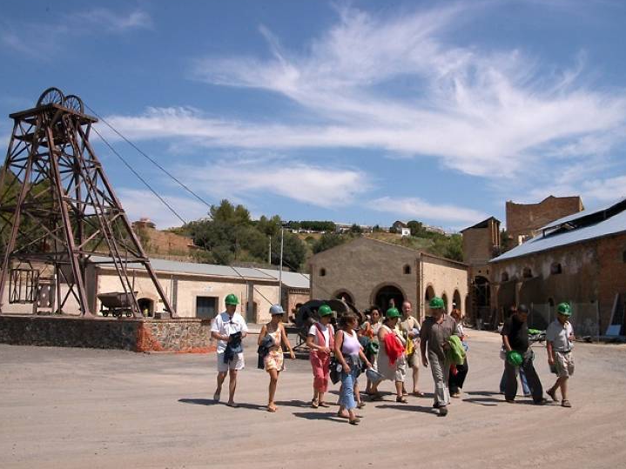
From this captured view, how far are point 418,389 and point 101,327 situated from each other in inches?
424

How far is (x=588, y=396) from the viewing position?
10.8 metres

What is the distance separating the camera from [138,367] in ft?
46.9

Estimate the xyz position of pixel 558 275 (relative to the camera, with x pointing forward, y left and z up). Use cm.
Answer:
(3348, -1345, -224)

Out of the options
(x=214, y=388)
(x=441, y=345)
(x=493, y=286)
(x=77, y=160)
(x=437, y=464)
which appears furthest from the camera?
(x=493, y=286)

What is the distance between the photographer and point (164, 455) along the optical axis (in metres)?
6.13

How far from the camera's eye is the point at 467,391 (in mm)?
11294

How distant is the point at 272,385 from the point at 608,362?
13.4 m

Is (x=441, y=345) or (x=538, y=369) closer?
(x=441, y=345)

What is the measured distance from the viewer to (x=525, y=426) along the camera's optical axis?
8.03 metres

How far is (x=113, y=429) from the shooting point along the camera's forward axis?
731cm

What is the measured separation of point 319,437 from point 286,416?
1.38 m

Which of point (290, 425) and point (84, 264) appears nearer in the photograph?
point (290, 425)

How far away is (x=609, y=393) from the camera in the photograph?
11143 mm

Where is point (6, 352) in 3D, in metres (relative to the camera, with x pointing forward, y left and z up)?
(16.95, 8.54, -3.30)

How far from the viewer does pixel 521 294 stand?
36.0 meters

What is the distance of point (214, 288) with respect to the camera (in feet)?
133

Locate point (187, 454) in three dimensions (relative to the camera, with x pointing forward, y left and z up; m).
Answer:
(6.21, 1.28, -2.24)

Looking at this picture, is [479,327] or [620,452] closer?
[620,452]

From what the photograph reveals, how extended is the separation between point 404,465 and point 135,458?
2655 millimetres

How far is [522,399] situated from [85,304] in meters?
14.1

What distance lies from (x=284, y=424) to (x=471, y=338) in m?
24.2

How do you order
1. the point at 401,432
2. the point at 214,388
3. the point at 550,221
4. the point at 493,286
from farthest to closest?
the point at 550,221 > the point at 493,286 > the point at 214,388 > the point at 401,432
